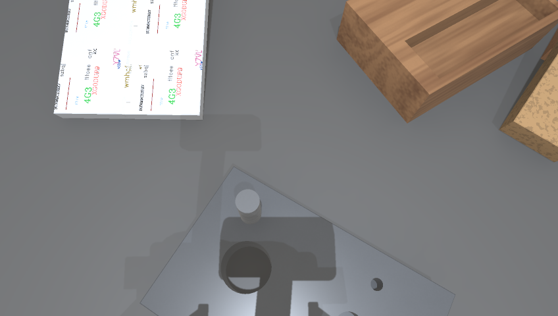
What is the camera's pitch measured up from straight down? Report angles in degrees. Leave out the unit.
22
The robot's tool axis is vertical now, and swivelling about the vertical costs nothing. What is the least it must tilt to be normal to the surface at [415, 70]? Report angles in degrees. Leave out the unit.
1
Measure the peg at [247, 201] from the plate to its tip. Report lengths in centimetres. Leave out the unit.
2.9
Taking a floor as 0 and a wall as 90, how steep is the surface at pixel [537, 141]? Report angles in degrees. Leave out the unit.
79
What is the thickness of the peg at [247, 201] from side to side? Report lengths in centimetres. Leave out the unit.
1.2
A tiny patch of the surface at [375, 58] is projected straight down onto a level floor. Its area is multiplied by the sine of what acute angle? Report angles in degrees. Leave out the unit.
0
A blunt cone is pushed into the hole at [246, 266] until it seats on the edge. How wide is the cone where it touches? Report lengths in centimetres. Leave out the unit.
2.8
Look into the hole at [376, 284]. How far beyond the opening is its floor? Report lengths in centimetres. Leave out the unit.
1.2
